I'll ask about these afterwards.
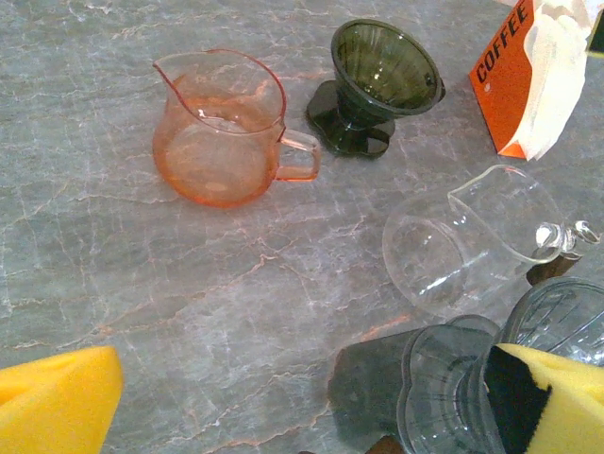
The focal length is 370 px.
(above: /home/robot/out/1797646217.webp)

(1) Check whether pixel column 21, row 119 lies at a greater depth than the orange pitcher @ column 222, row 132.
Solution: Yes.
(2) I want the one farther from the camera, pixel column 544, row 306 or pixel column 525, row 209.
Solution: pixel column 525, row 209
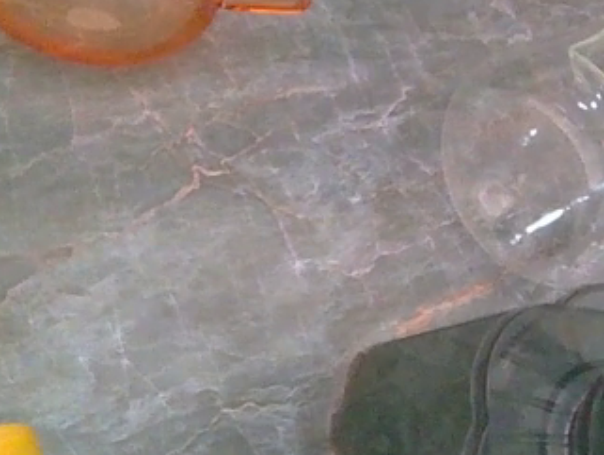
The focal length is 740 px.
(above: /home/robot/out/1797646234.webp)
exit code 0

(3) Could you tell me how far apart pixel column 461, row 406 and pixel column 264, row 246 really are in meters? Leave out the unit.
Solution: 0.115
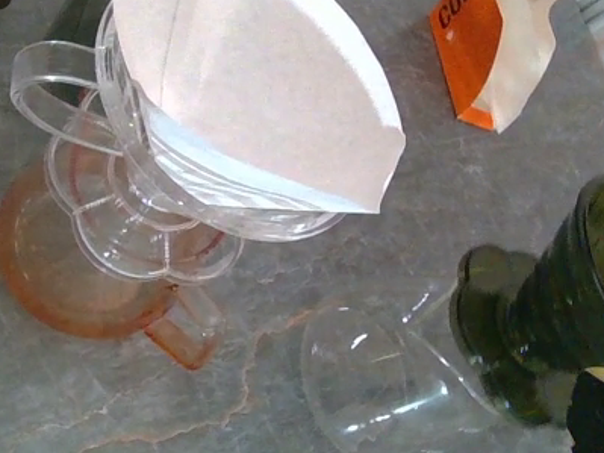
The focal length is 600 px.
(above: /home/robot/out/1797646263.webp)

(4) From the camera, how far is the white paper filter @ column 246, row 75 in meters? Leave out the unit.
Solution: 0.183
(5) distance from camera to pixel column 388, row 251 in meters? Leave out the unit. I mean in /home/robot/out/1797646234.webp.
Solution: 0.316
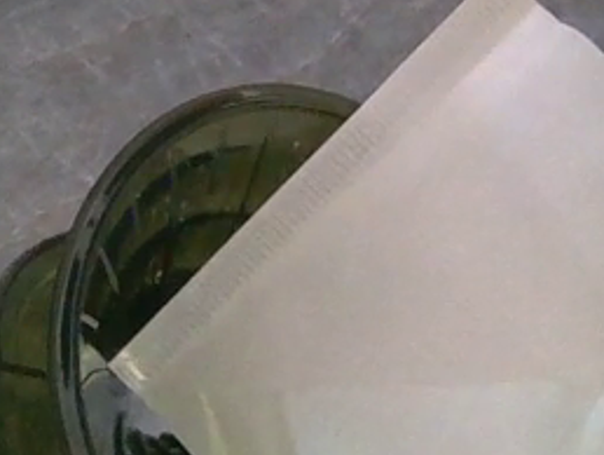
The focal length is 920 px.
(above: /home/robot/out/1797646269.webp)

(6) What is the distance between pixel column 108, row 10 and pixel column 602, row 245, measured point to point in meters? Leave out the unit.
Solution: 0.265
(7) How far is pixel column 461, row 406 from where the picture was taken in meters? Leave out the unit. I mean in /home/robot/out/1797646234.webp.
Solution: 0.210
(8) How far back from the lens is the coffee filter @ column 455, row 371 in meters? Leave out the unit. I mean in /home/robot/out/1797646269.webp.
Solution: 0.175
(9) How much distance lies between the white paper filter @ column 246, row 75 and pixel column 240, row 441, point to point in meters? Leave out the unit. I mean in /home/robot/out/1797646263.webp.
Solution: 0.222
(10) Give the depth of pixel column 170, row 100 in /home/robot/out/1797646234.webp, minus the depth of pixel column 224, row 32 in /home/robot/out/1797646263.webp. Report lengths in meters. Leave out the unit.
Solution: 0.114
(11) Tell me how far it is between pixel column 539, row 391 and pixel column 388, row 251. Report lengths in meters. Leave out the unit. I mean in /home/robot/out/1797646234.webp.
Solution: 0.119
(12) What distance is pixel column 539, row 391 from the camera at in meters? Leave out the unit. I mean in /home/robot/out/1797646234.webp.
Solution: 0.206
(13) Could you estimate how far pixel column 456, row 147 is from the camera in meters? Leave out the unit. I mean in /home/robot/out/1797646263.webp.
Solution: 0.559
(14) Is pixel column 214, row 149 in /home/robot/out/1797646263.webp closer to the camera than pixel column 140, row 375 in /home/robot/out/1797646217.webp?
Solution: Yes.
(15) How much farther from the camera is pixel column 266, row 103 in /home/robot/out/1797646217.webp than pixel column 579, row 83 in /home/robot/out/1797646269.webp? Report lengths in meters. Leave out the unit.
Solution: 0.115
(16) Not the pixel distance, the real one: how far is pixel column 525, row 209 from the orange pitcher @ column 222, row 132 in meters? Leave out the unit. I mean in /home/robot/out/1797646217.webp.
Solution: 0.231
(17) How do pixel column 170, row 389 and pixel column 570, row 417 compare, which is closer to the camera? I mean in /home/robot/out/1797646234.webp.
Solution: pixel column 570, row 417
